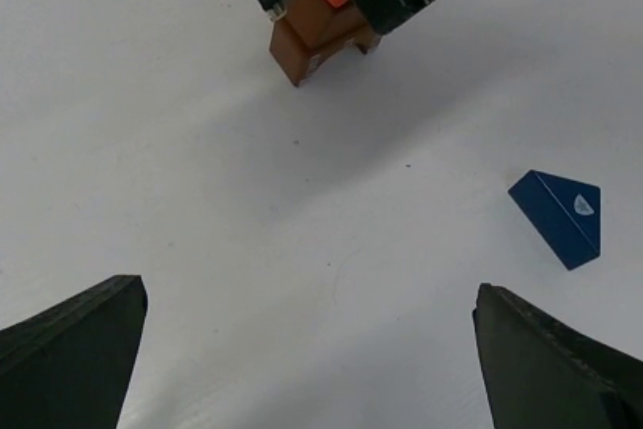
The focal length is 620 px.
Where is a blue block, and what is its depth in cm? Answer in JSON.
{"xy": [558, 206], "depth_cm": 32.5}
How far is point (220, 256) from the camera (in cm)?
30.7
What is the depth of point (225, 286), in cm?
30.2
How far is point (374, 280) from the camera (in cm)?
31.9
